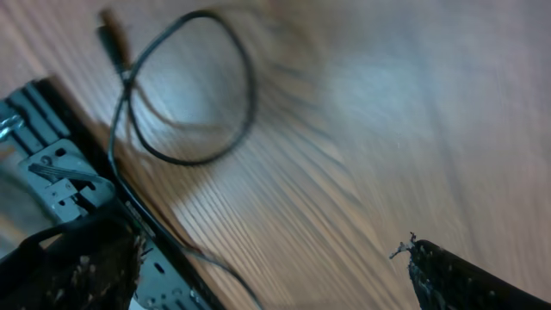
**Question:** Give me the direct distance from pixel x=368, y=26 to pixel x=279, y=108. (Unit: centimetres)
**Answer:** Roughly 9.6 centimetres.

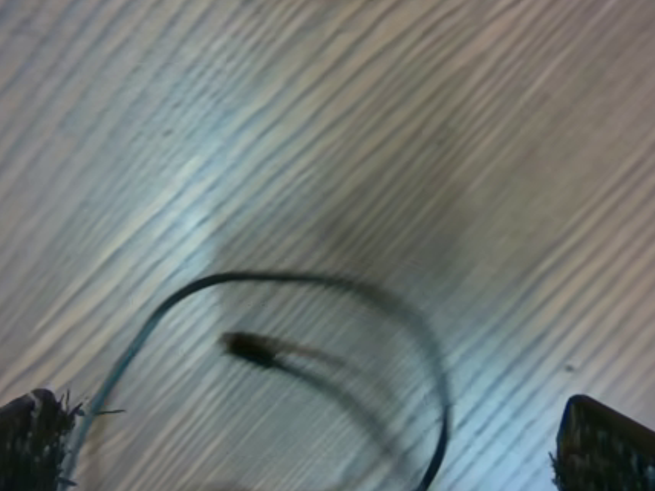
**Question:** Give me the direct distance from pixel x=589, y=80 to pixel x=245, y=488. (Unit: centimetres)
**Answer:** Roughly 27.1 centimetres.

